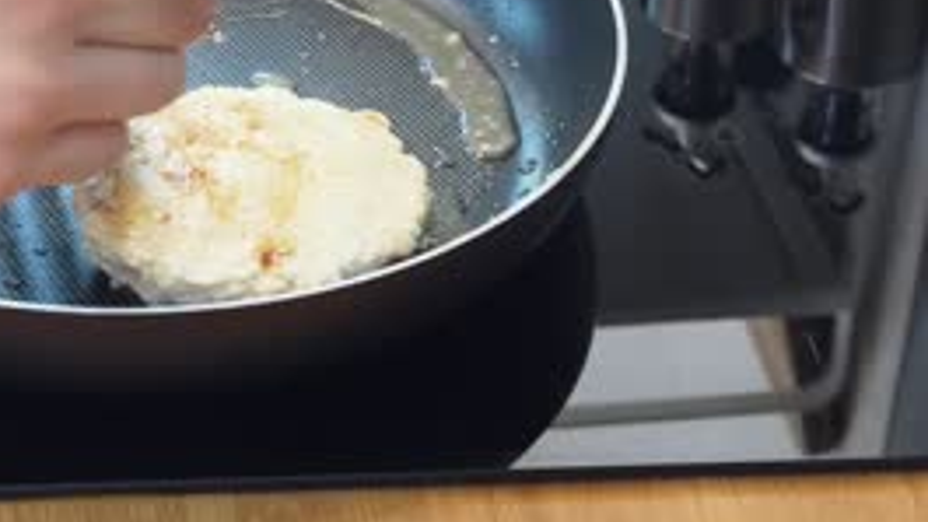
What depth would a depth sensor at the camera report for the pan rim? Reply in plain English. From where the picture was taken, the pan rim is about 913 mm away.
Tell me the distance between the pan rim at (239, 303) and the breaded patty at (253, 197). Reply in plain English. The breaded patty at (253, 197) lies at a distance from the pan rim at (239, 303) of about 102 mm.
From the camera, how far is the breaded patty? Reply in plain English. The breaded patty has a depth from the camera of 1011 mm.
